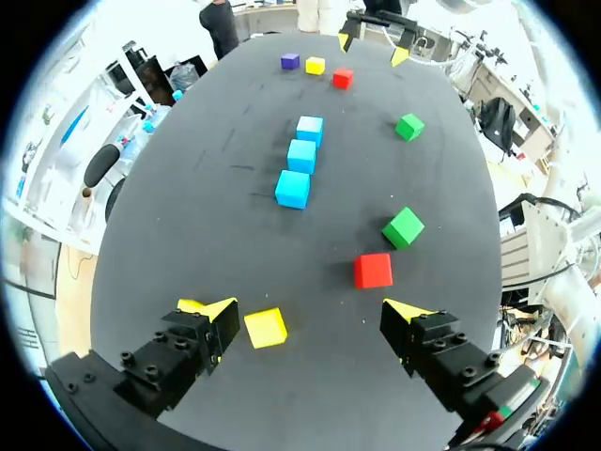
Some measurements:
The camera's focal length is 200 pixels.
How much farther off is pixel (180, 149) than pixel (163, 287)?
A. 6.8 centimeters
B. 4.7 centimeters
-> A. 6.8 centimeters
How much farther off is pixel (223, 184) than pixel (275, 292)?
A. 4.1 centimeters
B. 0.9 centimeters
C. 1.9 centimeters
D. 0.4 centimeters
-> A. 4.1 centimeters
How much farther off is pixel (375, 157) than the yellow cube at pixel (267, 327)?
A. 1.2 centimeters
B. 4.6 centimeters
C. 2.4 centimeters
D. 9.0 centimeters
-> D. 9.0 centimeters
How much farther off is pixel (303, 132) than pixel (242, 338)?
A. 5.0 centimeters
B. 2.8 centimeters
-> A. 5.0 centimeters
Length of the straight line joining the yellow cube at pixel (267, 327) and pixel (223, 184)?
A. 39.3 centimeters
B. 18.1 centimeters
C. 8.3 centimeters
D. 3.8 centimeters
-> B. 18.1 centimeters
